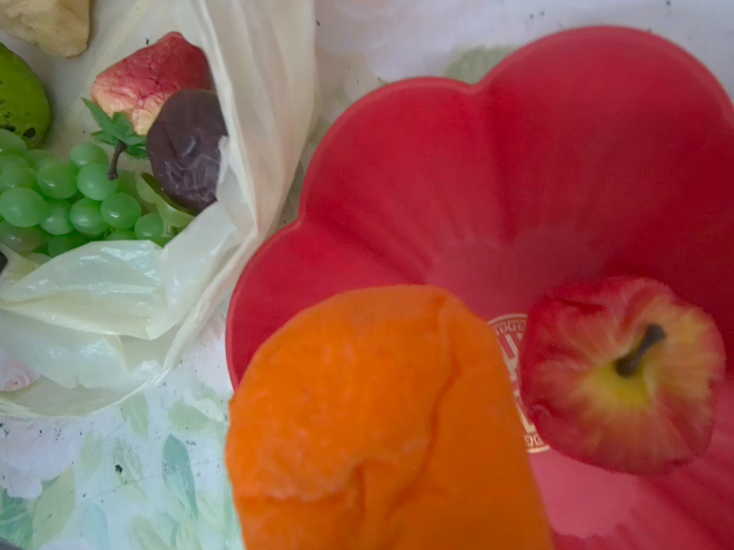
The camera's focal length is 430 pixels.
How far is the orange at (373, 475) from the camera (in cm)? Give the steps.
Real size ≈ 4.7 cm
Edges: (234, 500), (527, 449)
Size in pixels = √((527 - 234)² + (500 - 449)²) = 297 px
Distance from the camera = focal length × real size / size in pixels = 430 × 4.7 / 297 = 6.8 cm
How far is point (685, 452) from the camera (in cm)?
12.3
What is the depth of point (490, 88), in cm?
16.1
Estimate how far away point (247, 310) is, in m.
0.19
